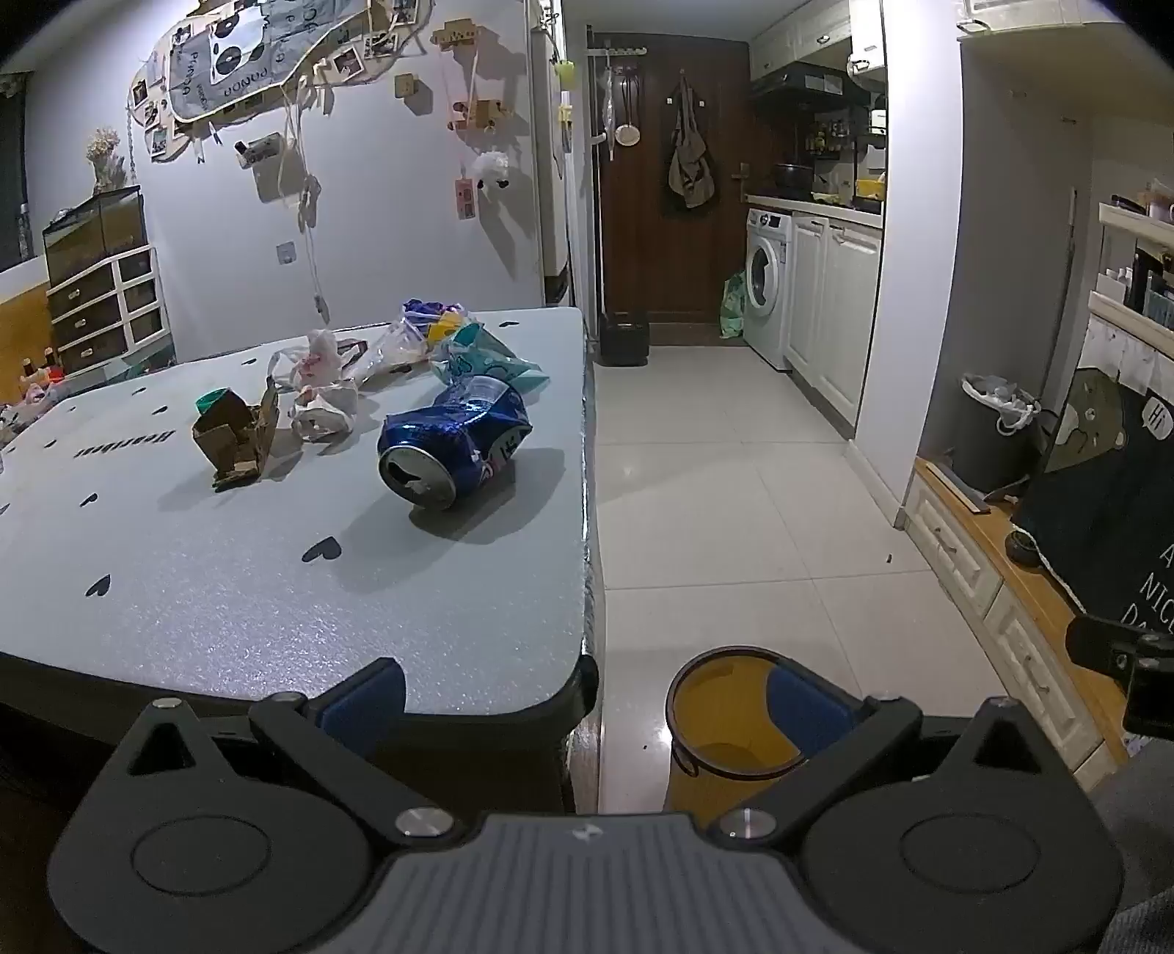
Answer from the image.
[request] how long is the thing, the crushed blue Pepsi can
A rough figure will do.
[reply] 104 mm
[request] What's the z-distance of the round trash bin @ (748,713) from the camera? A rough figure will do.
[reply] 922 mm
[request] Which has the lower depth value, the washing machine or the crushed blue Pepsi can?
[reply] the crushed blue Pepsi can
